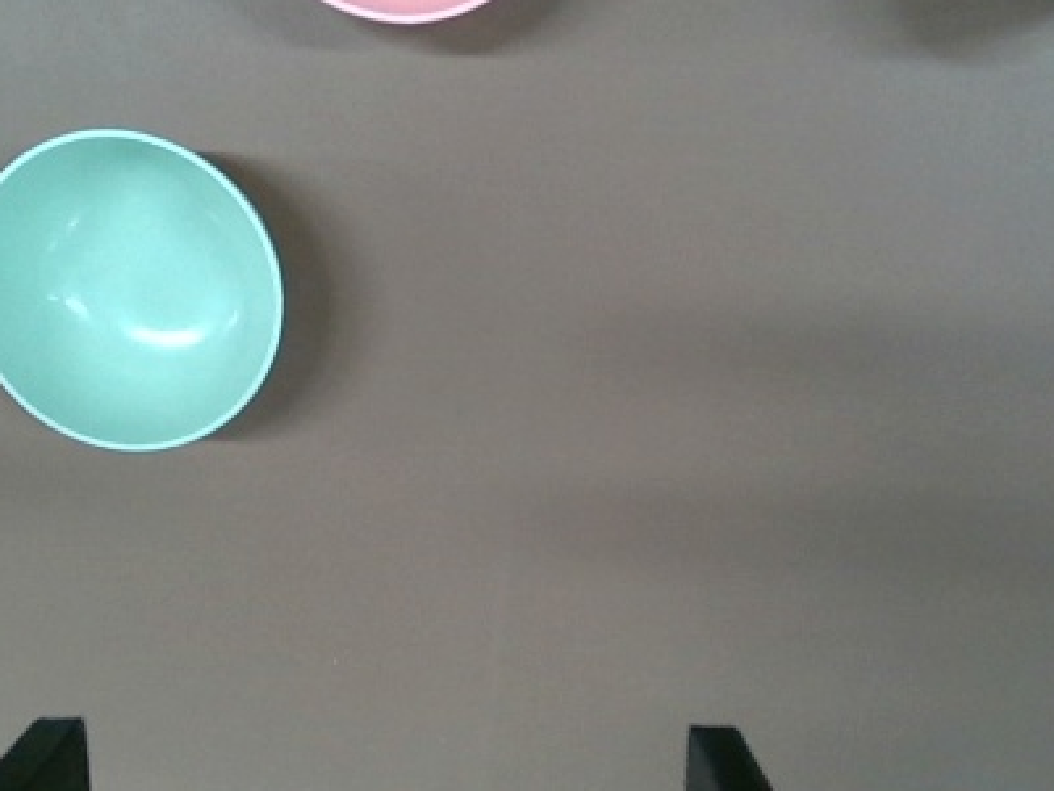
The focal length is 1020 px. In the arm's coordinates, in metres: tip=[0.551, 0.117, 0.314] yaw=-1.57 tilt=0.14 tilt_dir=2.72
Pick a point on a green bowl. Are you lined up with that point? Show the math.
Green bowl: at (122, 282)
Going straight down, the gripper lands at: (471, 343)
Offset right in the image ≈ -0.158 m
Offset up in the image ≈ 0.030 m
Image right, in the arm's axes = (cos(yaw), sin(yaw)) = (cos(-1.57), sin(-1.57)) = (0.001, -1.000)
Image up, in the arm's axes = (-sin(yaw), cos(yaw)) = (1.000, 0.001)
Move = offset right × image right + offset up × image up = -0.158 × (0.001, -1.000) + 0.030 × (1.000, 0.001) = (0.030, 0.158) m
Goal = tip + move = (0.551, 0.117) + (0.030, 0.158) = (0.581, 0.275) m
Length of the move = √(0.030² + 0.158²) = 0.161 m
Lined up (within 0.02 m)? 0.161 ≥ 0.02, so no
